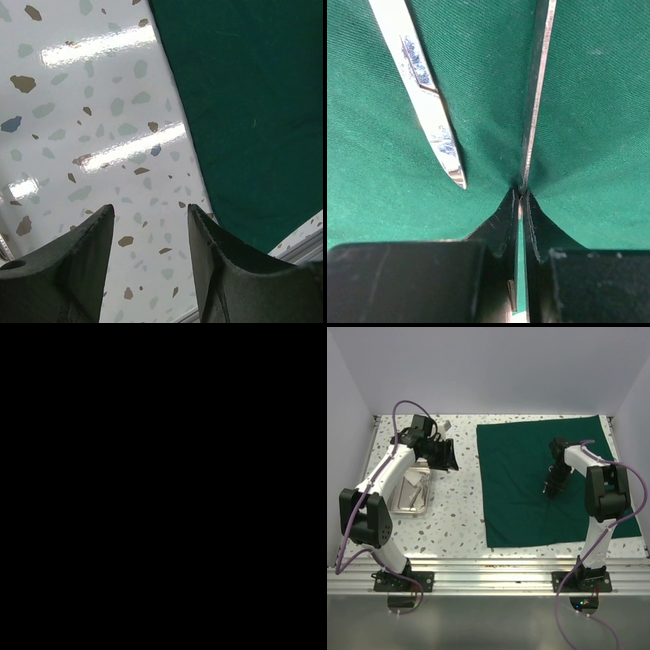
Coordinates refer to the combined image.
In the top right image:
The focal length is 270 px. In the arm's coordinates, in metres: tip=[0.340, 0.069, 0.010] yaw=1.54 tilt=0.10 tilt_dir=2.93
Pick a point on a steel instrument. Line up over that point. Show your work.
Steel instrument: pixel (538, 81)
Spot straight below the gripper: (521, 195)
Gap right in the image: about 0.007 m
Gap up in the image: about 0.073 m
Image right, in the arm's axes = (cos(yaw), sin(yaw)) = (cos(1.54), sin(1.54)) = (0.031, 1.000)
Image up, in the arm's axes = (-sin(yaw), cos(yaw)) = (-1.000, 0.031)
Move = gap right * image right + gap up * image up = 0.007 * (0.031, 1.000) + 0.073 * (-1.000, 0.031) = (-0.073, 0.009) m
Target = tip + move = (0.340, 0.069) + (-0.073, 0.009) = (0.267, 0.078) m
Distance to move = sqrt((-0.073)^2 + 0.009^2) = 0.074 m
Lined up already (within 0.02 m)? 0.074 >= 0.02, so no
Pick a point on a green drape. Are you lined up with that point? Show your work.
Green drape: pixel (639, 134)
Spot straight below the gripper: (521, 195)
Gap right in the image: about 0.054 m
Gap up in the image: about 0.045 m
Image right, in the arm's axes = (cos(yaw), sin(yaw)) = (cos(1.54), sin(1.54)) = (0.031, 1.000)
Image up, in the arm's axes = (-sin(yaw), cos(yaw)) = (-1.000, 0.031)
Move = gap right * image right + gap up * image up = 0.054 * (0.031, 1.000) + 0.045 * (-1.000, 0.031) = (-0.043, 0.055) m
Target = tip + move = (0.340, 0.069) + (-0.043, 0.055) = (0.297, 0.124) m
Distance to move = sqrt((-0.043)^2 + 0.055^2) = 0.070 m
Lined up (within 0.02 m)? 0.070 >= 0.02, so no
